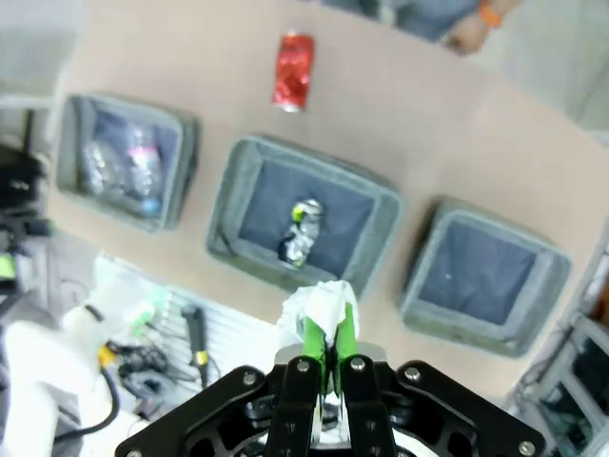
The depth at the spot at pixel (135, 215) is 63.5 centimeters.
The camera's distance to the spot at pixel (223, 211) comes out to 60.5 centimeters.
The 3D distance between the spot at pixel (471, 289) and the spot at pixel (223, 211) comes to 48.1 centimeters.
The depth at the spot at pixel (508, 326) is 60.8 centimeters.
